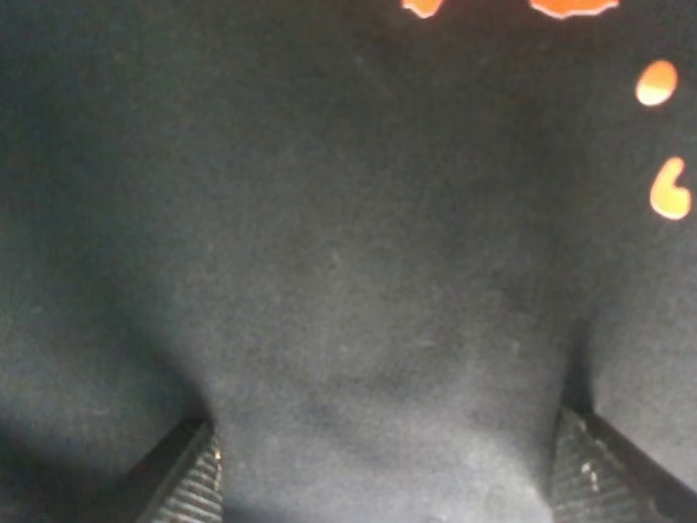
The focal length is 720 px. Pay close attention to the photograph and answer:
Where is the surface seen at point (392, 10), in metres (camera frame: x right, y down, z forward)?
(0.006, -0.032, 0.092)

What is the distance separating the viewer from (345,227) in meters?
0.107

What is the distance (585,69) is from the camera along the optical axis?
0.094m

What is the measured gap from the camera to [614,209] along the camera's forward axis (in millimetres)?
103

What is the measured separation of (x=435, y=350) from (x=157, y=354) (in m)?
0.045

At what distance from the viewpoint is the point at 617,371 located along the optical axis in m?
0.114

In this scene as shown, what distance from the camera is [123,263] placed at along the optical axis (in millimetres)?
110

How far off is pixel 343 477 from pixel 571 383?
42 millimetres

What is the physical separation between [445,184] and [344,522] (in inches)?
2.61

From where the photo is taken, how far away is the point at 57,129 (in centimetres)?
10.1

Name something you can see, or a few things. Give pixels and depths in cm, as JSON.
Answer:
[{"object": "cloth", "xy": [349, 281], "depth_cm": 11.0}]

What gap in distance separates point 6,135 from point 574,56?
0.255 feet

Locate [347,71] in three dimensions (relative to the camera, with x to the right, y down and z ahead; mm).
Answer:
(0, -26, 97)

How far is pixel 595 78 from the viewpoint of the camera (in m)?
0.095

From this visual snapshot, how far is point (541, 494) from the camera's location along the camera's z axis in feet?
0.413
